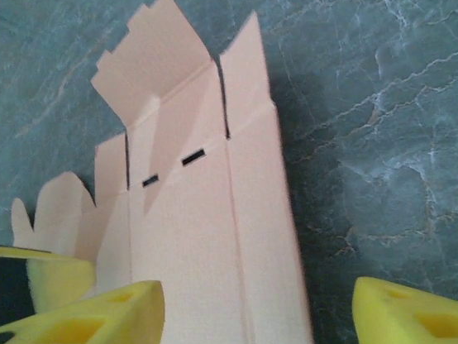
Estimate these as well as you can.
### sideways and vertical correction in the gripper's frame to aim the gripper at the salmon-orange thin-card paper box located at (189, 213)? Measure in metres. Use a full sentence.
It's 0.037 meters left and 0.025 meters down in the gripper's frame.

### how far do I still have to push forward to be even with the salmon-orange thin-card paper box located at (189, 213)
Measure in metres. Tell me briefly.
About 0.080 meters.

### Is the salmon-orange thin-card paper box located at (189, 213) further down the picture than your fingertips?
No.

